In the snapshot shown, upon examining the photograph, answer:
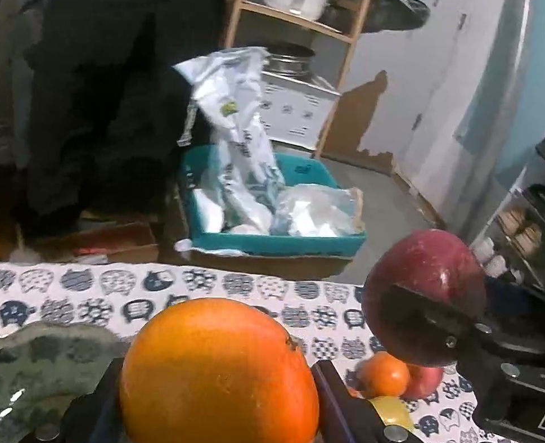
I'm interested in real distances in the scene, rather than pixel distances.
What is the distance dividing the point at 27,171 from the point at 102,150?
6.01 inches

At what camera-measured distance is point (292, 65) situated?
2.809 feet

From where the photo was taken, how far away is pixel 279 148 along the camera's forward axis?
86.9 cm

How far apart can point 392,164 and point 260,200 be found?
1616 mm

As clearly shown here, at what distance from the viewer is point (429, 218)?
71.66 inches

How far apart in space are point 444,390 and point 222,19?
0.815 metres

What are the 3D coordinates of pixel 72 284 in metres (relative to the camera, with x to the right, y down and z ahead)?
(-0.238, 0.070, 0.358)

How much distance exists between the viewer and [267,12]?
0.681 m

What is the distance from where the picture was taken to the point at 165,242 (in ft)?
2.346

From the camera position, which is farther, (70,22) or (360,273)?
(360,273)

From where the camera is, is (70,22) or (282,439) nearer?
(282,439)

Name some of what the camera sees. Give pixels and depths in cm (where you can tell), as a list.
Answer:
- green glass plate (19, 374)
- apple (428, 263): 14.1 cm

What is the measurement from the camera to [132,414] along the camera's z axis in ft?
0.243

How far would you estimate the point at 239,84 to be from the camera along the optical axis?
24.57 inches

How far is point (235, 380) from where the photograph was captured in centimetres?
7.8

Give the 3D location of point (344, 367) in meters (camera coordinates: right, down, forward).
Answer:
(0.102, 0.191, 0.429)

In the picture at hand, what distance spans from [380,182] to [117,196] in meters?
1.592
